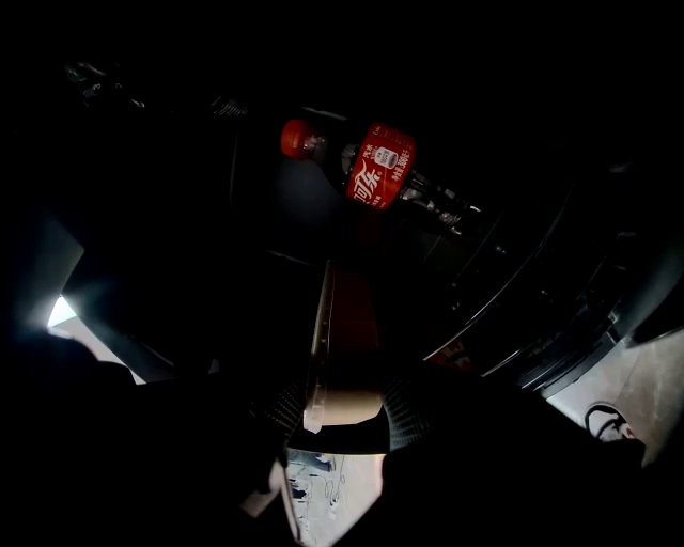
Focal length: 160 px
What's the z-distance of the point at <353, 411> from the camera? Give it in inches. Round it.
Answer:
3
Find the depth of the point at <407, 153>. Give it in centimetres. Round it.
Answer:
8
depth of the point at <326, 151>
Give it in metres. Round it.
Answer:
0.10
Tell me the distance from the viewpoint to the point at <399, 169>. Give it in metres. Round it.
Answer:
0.09
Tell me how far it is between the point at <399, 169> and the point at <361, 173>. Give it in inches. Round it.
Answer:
1
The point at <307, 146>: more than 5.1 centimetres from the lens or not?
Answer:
yes
